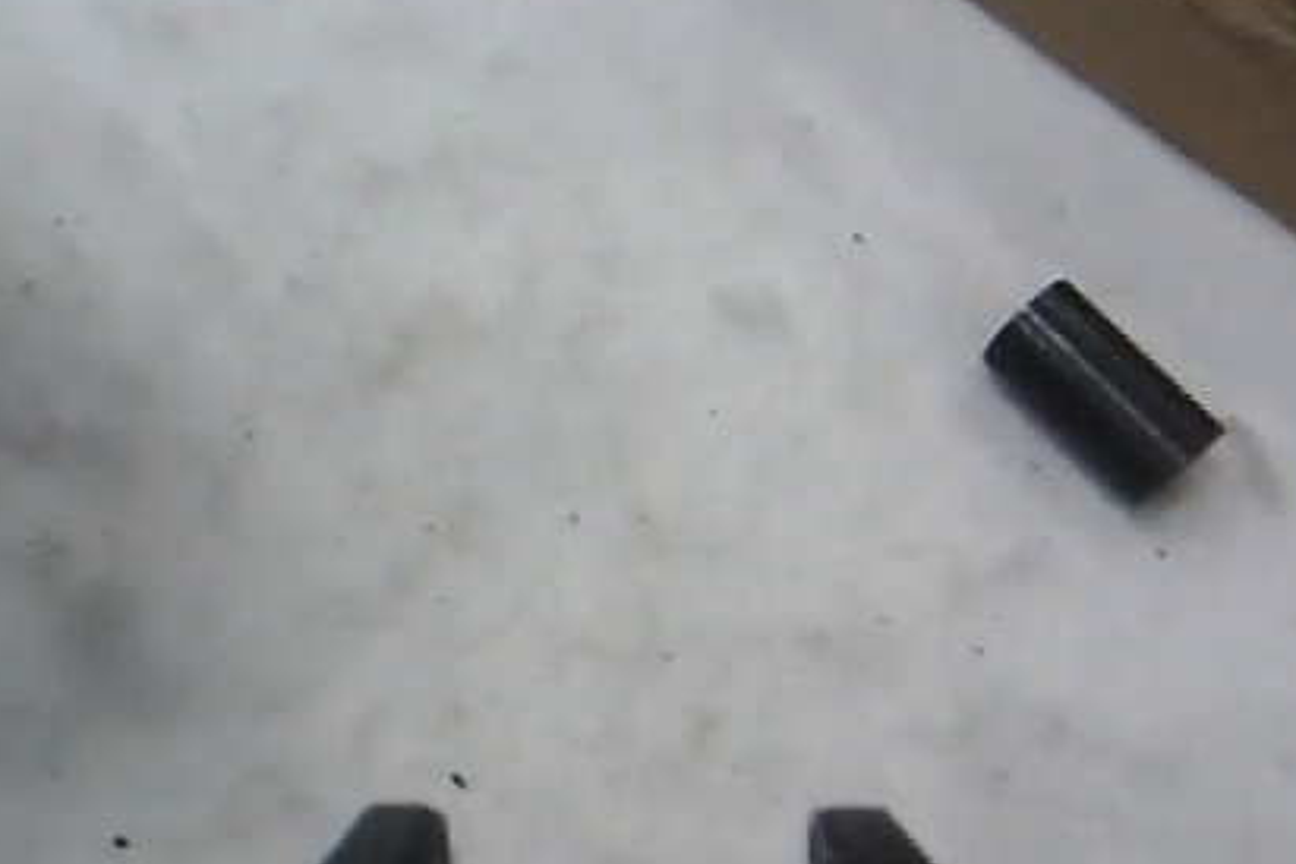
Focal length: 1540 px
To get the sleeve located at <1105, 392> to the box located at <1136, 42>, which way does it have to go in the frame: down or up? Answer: Up.
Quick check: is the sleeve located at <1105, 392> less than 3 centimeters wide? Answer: Yes.
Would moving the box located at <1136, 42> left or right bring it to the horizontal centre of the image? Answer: Left.
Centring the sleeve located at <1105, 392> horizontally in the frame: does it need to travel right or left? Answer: Left.
